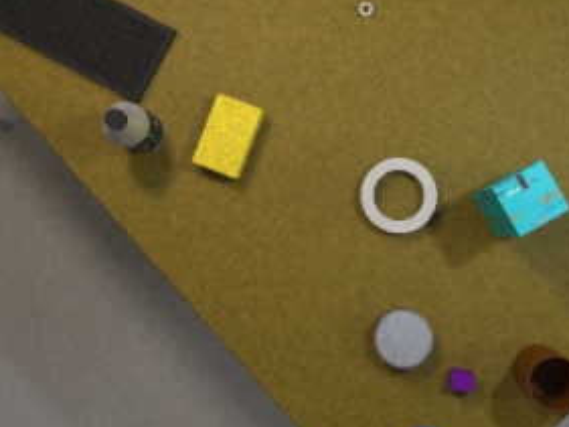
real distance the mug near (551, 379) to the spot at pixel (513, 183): 1.1ft
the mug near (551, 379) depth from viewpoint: 4.2ft
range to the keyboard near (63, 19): 4.4ft
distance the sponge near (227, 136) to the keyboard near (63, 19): 1.1ft
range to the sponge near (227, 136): 4.2ft
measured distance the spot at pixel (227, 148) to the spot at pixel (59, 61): 1.0ft
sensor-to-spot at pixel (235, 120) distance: 4.2ft
